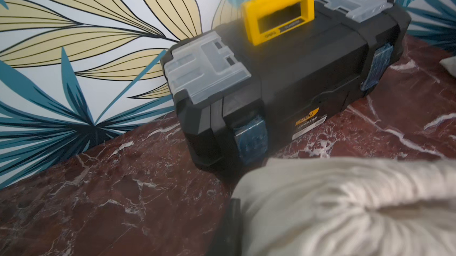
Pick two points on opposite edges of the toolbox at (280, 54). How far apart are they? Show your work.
Real size: about 25.4 cm
Opposite edges: (247, 1), (322, 123)
Apparent size = sqrt((322 - 247)^2 + (123 - 1)^2) = 143 px
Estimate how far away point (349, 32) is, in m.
0.275
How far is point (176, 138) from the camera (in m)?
0.410
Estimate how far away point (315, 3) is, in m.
0.338
